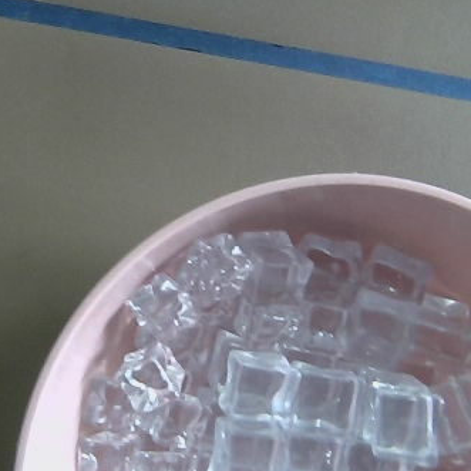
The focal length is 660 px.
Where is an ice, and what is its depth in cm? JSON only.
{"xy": [248, 461], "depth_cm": 23.8}
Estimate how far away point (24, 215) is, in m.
0.295
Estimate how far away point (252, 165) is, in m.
0.298
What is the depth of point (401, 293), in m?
0.249
